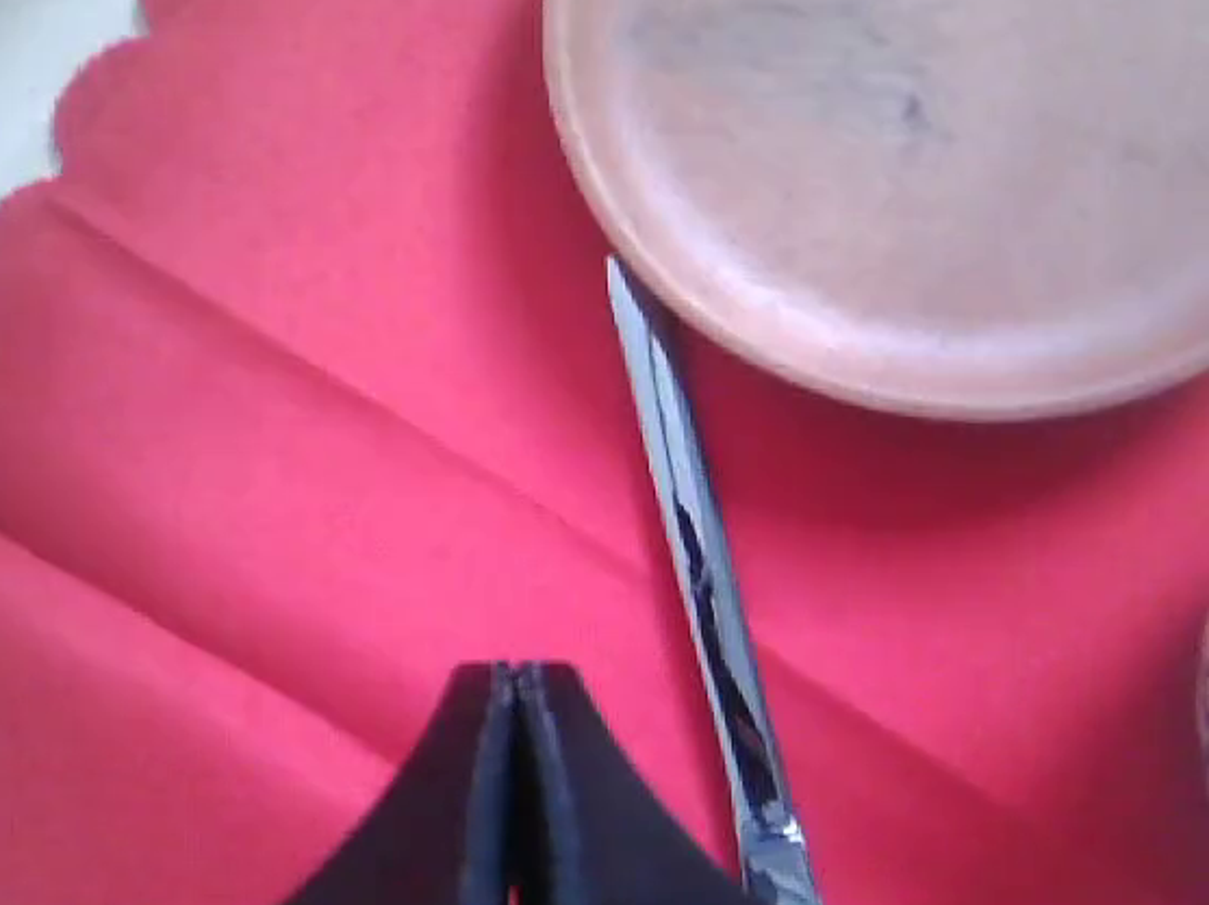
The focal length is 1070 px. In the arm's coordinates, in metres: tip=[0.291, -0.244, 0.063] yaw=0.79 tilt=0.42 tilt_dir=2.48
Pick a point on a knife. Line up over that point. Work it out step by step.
Knife: pixel (778, 873)
Going straight down, the gripper lands at: (541, 654)
Error right in the image ≈ 0.042 m
Error up in the image ≈ -0.036 m
Image right, in the arm's axes = (cos(yaw), sin(yaw)) = (cos(0.79), sin(0.79)) = (0.704, 0.710)
Image up, in the arm's axes = (-sin(yaw), cos(yaw)) = (-0.710, 0.704)
Move = error right × image right + error up × image up = 0.042 × (0.704, 0.710) + (-0.036) × (-0.710, 0.704) = (0.055, 0.004) m
New position = tip + move = (0.291, -0.244) + (0.055, 0.004) = (0.346, -0.240) m
Distance to move = √(0.055² + 0.004²) = 0.055 m
Lined up already (within 0.02 m)? 0.055 ≥ 0.02, so no
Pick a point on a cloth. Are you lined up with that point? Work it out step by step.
Cloth: pixel (265, 443)
Going straight down, the gripper lands at: (541, 654)
Error right in the image ≈ -0.053 m
Error up in the image ≈ 0.039 m
Image right, in the arm's axes = (cos(yaw), sin(yaw)) = (cos(0.79), sin(0.79)) = (0.704, 0.710)
Image up, in the arm's axes = (-sin(yaw), cos(yaw)) = (-0.710, 0.704)
Move = error right × image right + error up × image up = -0.053 × (0.704, 0.710) + 0.039 × (-0.710, 0.704) = (-0.065, -0.010) m
New position = tip + move = (0.291, -0.244) + (-0.065, -0.010) = (0.226, -0.254) m
Distance to move = √((-0.065)² + (-0.010)²) = 0.066 m
Lined up (within 0.02 m)? 0.066 ≥ 0.02, so no
